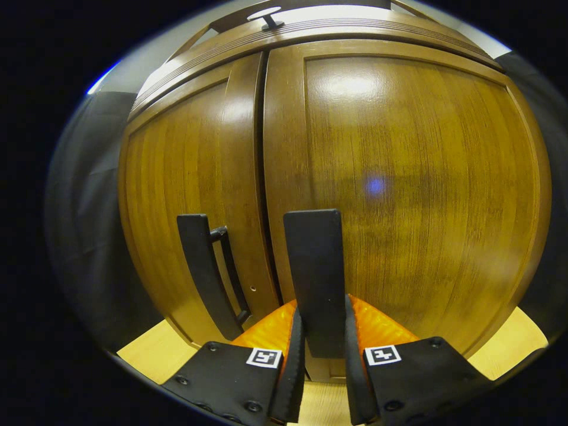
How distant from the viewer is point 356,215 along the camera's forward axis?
0.385 ft

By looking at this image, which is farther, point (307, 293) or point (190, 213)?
point (190, 213)

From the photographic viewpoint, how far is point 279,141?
12.5cm

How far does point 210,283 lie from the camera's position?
0.130 m

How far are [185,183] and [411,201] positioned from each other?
0.632ft

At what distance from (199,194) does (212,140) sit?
0.055m

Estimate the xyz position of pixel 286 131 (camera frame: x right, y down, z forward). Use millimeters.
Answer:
(0, -65, 122)

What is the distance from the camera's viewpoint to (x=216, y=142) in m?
0.146

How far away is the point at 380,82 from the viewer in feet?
0.302

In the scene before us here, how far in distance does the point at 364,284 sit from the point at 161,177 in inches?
9.27

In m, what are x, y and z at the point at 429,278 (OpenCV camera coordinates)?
(0.110, 0.058, 0.106)

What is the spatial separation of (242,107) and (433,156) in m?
0.148

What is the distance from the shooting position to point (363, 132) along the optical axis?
10.5cm

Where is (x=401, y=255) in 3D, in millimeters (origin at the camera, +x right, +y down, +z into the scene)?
(81, 34, 111)

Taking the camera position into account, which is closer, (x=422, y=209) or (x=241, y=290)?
(x=422, y=209)

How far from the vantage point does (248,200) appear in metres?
0.139

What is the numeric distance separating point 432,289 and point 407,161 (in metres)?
0.118

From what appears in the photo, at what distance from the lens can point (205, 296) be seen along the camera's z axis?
13.6 centimetres

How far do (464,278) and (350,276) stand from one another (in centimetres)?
10.5

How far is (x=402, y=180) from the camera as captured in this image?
4.05 inches
